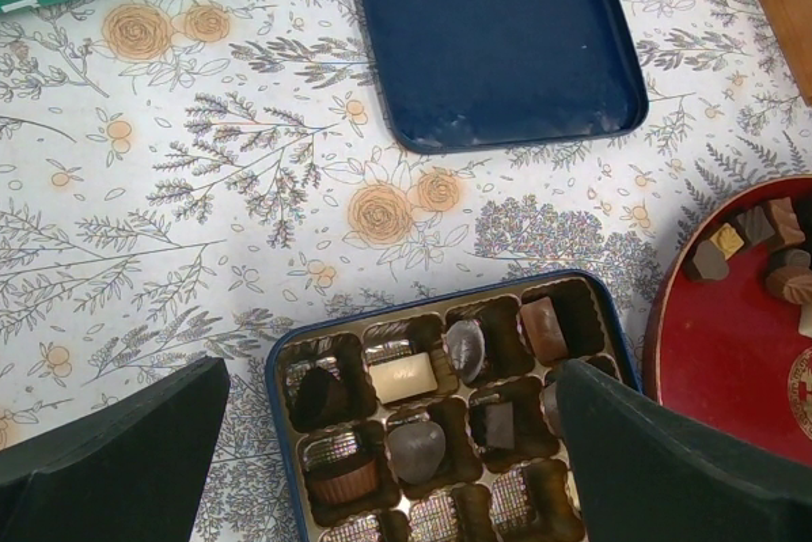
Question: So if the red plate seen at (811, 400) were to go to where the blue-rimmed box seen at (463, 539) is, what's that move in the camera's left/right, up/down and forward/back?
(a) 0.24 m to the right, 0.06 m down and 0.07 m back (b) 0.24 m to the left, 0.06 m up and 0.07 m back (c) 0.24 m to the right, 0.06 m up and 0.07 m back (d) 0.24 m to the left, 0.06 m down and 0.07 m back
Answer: d

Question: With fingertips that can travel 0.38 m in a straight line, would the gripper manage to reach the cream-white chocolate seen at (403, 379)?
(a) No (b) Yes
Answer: b

